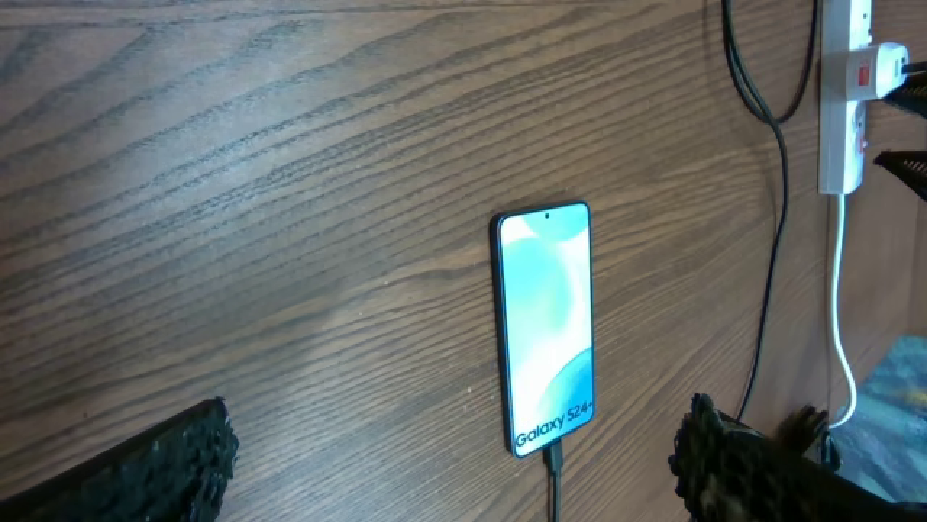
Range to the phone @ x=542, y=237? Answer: about 28.3 centimetres
